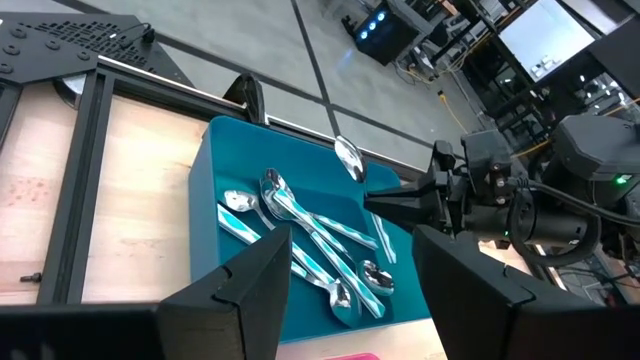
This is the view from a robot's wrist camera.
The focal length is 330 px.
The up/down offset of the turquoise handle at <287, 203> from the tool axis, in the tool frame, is 8.0 cm down.
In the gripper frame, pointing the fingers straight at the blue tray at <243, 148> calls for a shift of 8.9 cm left and 2.1 cm down.
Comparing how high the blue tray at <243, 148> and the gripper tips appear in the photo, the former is higher.
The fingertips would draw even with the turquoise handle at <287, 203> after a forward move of 21.4 cm.
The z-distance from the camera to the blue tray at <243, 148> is 31.8 cm.
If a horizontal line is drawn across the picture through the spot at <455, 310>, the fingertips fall above it.
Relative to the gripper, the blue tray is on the left.
